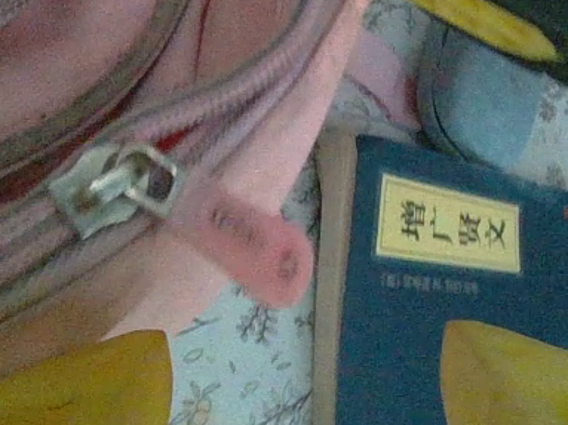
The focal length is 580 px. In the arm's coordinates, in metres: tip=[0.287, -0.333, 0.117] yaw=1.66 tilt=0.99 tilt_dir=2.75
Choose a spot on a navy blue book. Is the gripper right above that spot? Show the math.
Navy blue book: pixel (433, 239)
Where the gripper would land: (116, 365)
Gap right in the image ≈ 0.117 m
Gap up in the image ≈ 0.047 m
Image right, in the arm's axes = (cos(yaw), sin(yaw)) = (cos(1.66), sin(1.66)) = (-0.089, 0.996)
Image up, in the arm's axes = (-sin(yaw), cos(yaw)) = (-0.996, -0.089)
Move = gap right × image right + gap up × image up = 0.117 × (-0.089, 0.996) + 0.047 × (-0.996, -0.089) = (-0.057, 0.112) m
New position = tip + move = (0.287, -0.333) + (-0.057, 0.112) = (0.230, -0.221) m
Distance to move = √((-0.057)² + 0.112²) = 0.126 m
Lined up (within 0.02 m)? 0.126 ≥ 0.02, so no
